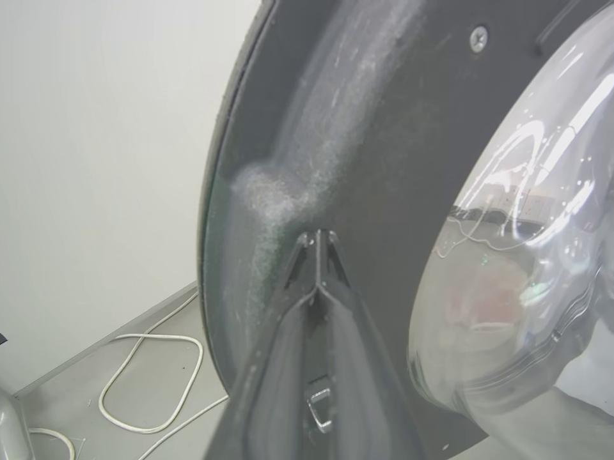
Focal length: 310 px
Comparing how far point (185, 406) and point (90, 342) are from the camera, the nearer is point (185, 406).
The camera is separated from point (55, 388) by 31.0 inches.
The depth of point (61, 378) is 31.9 inches.
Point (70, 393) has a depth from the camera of 30.1 inches.
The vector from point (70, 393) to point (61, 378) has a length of 2.9 inches.
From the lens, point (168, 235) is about 31.3 inches away.
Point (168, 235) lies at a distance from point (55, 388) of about 18.5 inches.
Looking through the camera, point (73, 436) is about 26.4 inches away.
